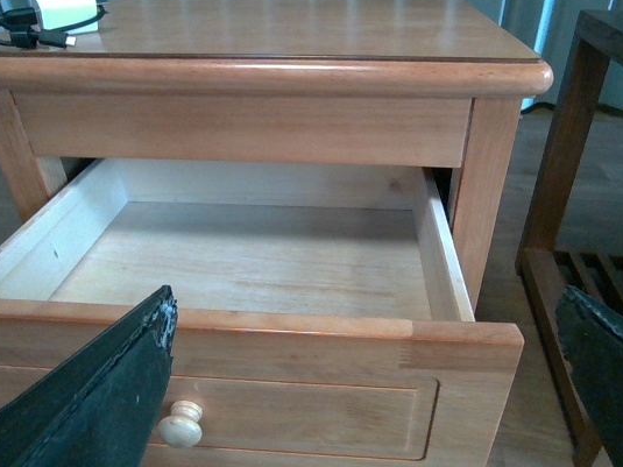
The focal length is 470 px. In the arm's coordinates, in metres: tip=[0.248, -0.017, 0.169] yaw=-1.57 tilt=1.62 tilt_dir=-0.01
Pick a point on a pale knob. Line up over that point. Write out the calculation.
Pale knob: pixel (182, 425)
Going straight down, the gripper lands: below the image
Offset right in the image ≈ -0.091 m
Offset up in the image ≈ 0.093 m
Image right, in the arm's axes = (cos(yaw), sin(yaw)) = (cos(-1.57), sin(-1.57)) = (0.001, -1.000)
Image up, in the arm's axes = (-sin(yaw), cos(yaw)) = (1.000, 0.001)
Move = offset right * image right + offset up * image up = -0.091 * (0.001, -1.000) + 0.093 * (1.000, 0.001) = (0.093, 0.091) m
Target = tip + move = (0.248, -0.017) + (0.093, 0.091) = (0.341, 0.074) m
Length of the move = sqrt(0.093^2 + 0.091^2) = 0.130 m
Lined up to begin with (within 0.02 m)? 0.130 >= 0.02, so no
